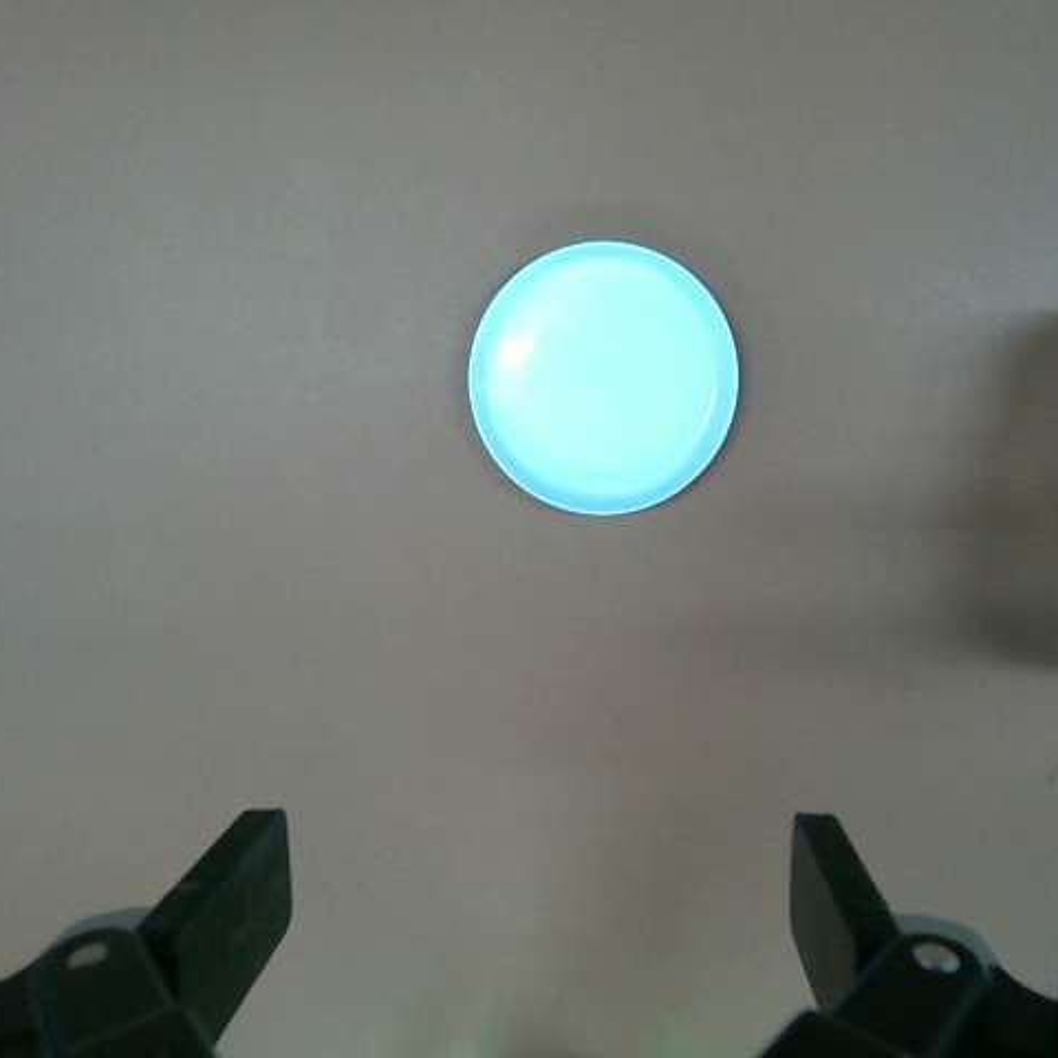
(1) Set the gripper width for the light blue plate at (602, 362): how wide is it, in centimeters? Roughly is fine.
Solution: 18 centimeters
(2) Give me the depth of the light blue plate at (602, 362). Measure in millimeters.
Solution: 597 millimeters
